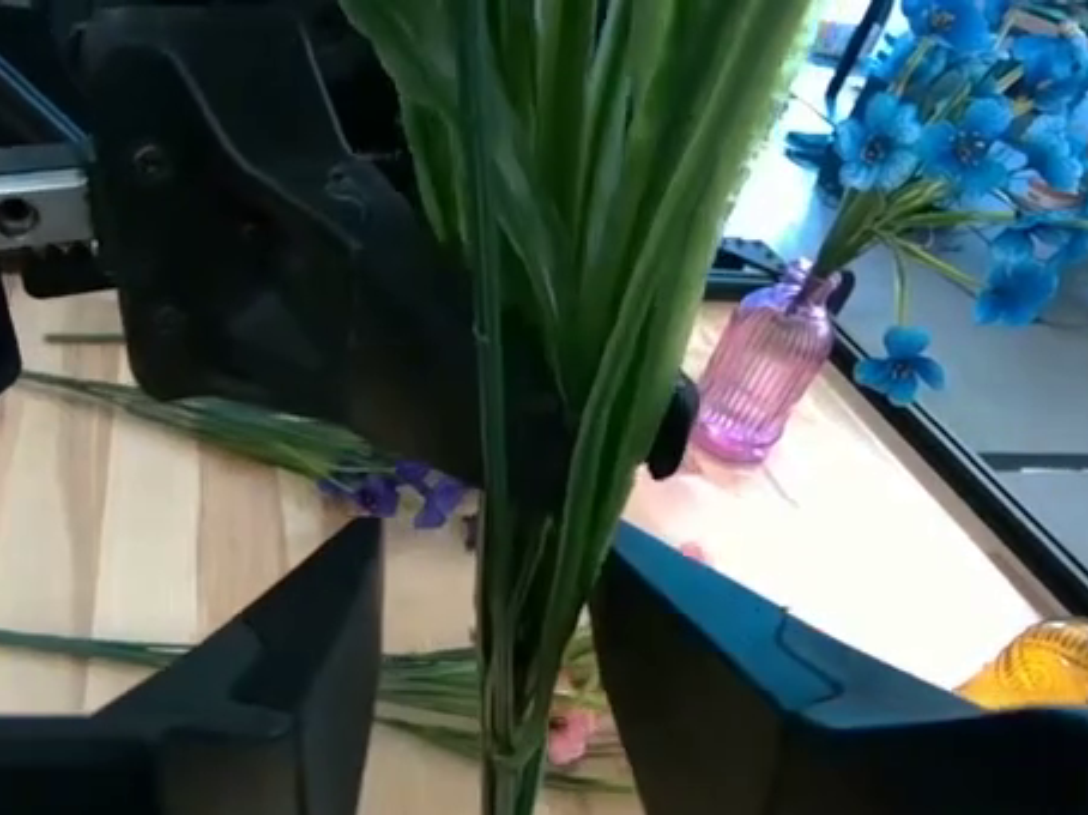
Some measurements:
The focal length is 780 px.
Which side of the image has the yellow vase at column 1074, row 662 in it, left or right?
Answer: Right
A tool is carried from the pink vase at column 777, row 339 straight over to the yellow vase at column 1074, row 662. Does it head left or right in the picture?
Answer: Right
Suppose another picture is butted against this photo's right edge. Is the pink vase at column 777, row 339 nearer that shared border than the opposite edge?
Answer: Yes
